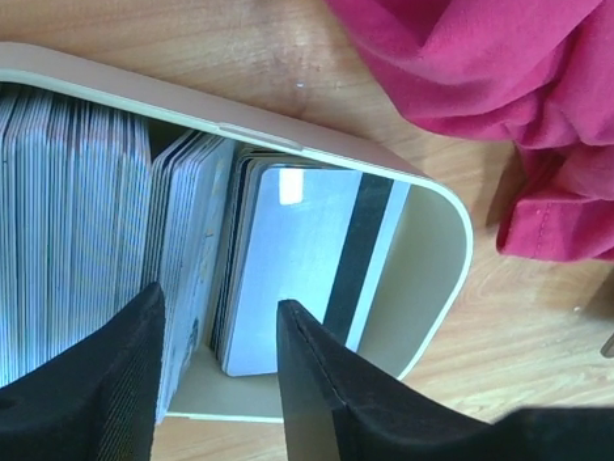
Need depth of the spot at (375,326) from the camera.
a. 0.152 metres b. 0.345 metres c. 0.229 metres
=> c
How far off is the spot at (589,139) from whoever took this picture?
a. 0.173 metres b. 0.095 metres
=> a
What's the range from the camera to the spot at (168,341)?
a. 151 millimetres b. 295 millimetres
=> a
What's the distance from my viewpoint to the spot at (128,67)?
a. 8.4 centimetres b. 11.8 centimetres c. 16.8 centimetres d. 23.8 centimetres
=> c
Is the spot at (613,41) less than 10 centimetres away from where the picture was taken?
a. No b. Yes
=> a
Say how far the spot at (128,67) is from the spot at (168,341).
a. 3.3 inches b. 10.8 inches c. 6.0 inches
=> a
